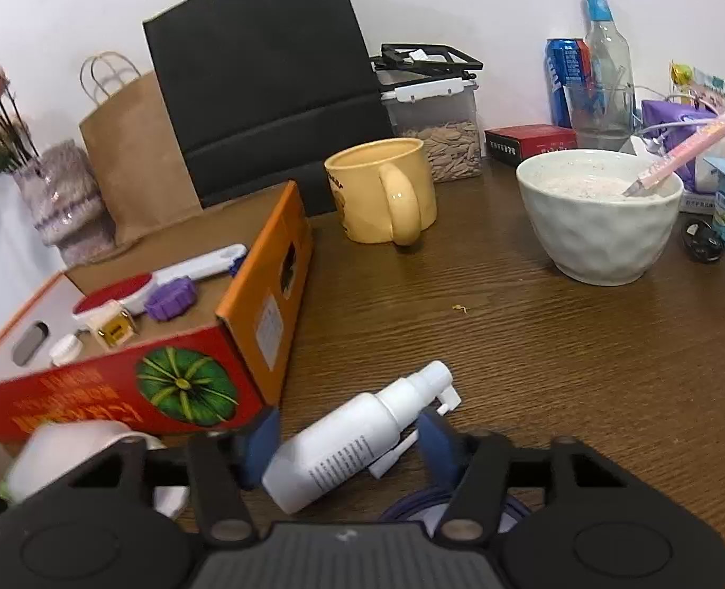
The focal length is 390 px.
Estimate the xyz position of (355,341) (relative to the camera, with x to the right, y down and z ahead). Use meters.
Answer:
(-0.004, 0.029, 0.244)

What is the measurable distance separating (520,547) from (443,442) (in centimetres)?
4.7

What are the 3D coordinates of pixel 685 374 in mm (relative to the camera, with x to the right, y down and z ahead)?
(168, 37, 149)

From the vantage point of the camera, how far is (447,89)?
0.384 m

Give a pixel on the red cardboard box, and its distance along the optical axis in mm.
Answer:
[98, 395], 184 mm

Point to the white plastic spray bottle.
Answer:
[348,435]

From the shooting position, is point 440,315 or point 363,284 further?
point 363,284

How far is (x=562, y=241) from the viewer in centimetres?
21.7

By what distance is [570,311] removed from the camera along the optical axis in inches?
8.47

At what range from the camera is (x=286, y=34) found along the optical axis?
1.179 ft

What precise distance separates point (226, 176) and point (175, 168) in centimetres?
9.4

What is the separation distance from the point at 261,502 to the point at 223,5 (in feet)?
1.570

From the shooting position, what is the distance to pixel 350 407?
161 millimetres

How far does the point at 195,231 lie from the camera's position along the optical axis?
0.369 metres

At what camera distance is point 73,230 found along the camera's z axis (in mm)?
493

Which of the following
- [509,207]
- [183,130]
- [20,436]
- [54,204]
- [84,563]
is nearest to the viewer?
[84,563]

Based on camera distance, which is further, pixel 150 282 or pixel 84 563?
pixel 150 282

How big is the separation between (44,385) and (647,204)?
14.50 inches

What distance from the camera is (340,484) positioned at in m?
0.151
